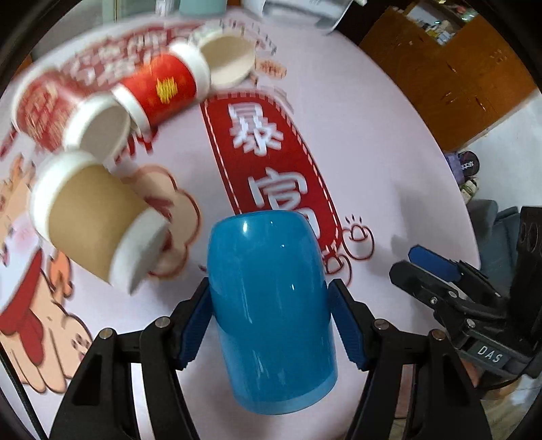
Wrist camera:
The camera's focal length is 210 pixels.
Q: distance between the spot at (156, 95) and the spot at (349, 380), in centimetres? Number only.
30.3

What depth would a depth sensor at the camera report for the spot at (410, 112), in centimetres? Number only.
36.5

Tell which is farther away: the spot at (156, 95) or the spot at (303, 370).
spot at (156, 95)

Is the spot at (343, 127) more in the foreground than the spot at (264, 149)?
No

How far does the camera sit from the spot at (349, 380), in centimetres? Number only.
14.9

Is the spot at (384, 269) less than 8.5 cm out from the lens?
No

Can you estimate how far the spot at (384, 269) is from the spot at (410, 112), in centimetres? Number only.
43.6

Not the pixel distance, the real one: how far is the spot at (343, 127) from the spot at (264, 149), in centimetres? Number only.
12.9

